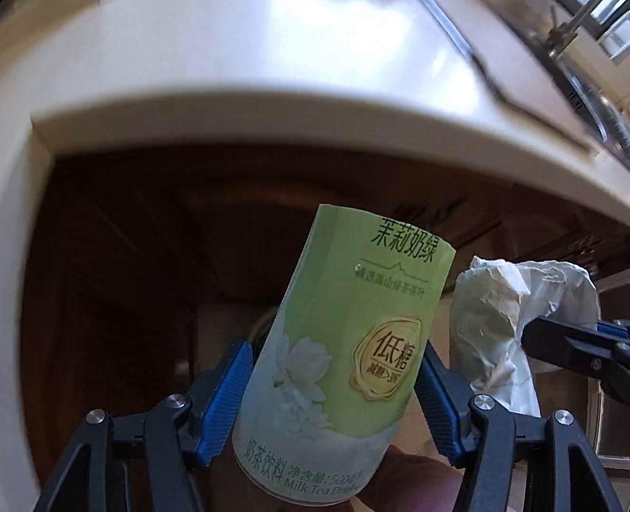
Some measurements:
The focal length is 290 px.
camera distance: the spot at pixel (517, 56) less than the tabletop near (280, 56)? Yes or no? No.
camera distance: the spot at pixel (208, 114) less than the spot at pixel (538, 328)? Yes or no? No.
camera distance: the spot at pixel (144, 381) less than the spot at pixel (106, 320)? Yes or no? No.
camera distance: the spot at pixel (133, 155) less than the spot at pixel (337, 217)? Yes or no? No.
